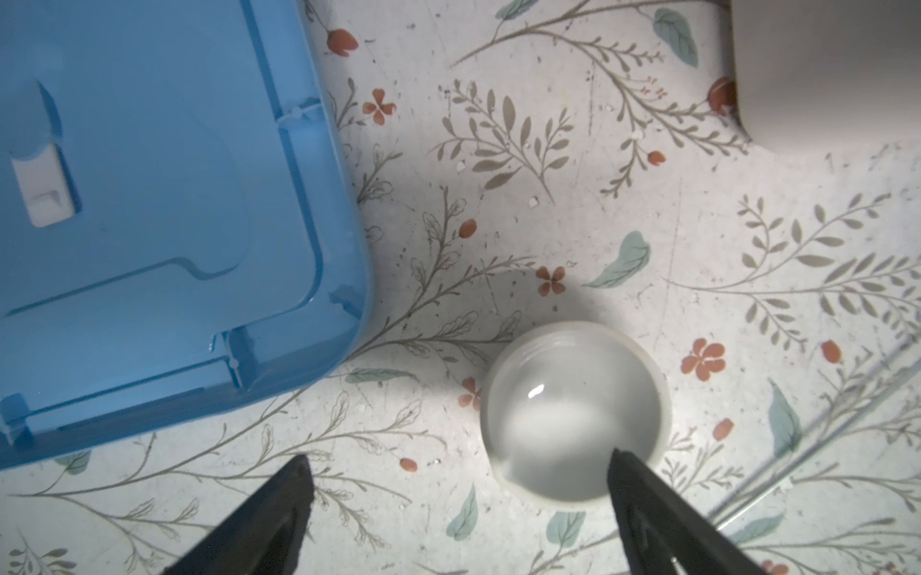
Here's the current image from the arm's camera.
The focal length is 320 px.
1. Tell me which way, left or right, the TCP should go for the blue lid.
left
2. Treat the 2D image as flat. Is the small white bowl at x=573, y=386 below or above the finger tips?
above
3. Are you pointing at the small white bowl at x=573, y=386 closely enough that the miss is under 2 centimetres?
no
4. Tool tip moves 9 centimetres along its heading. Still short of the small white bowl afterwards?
no
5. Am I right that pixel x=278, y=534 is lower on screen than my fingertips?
yes
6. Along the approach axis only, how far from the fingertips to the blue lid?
5.8 centimetres
